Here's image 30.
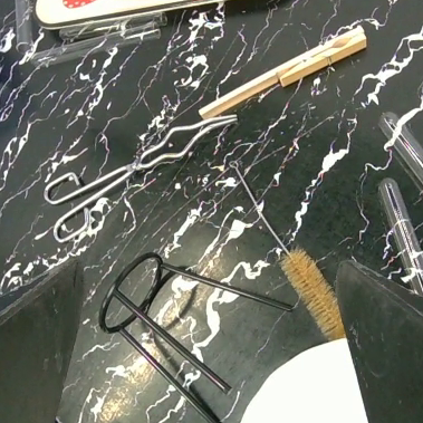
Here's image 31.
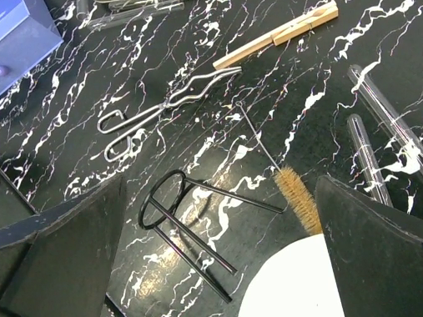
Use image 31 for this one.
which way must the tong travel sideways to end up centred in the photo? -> right
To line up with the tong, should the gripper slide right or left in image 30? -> left
